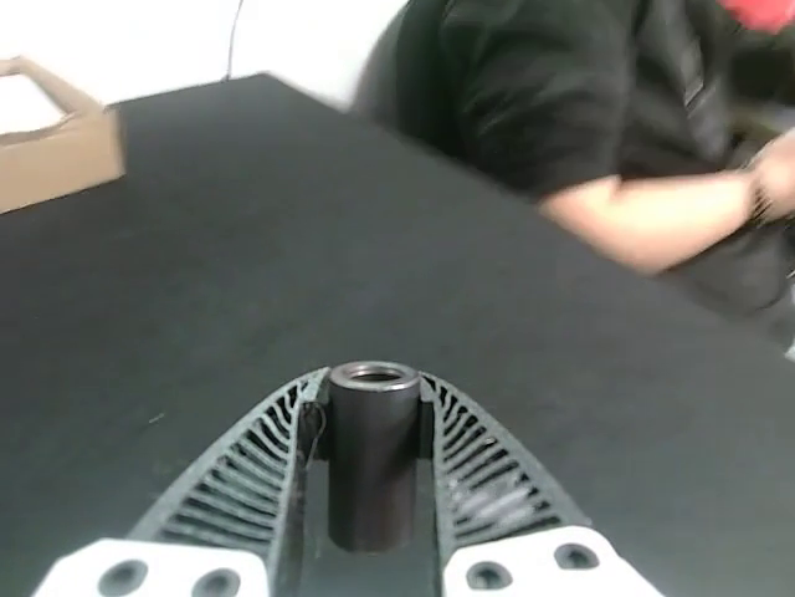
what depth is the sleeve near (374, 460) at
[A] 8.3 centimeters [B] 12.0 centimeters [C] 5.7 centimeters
B
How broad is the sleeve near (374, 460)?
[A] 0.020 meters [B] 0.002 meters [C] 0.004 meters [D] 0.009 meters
A
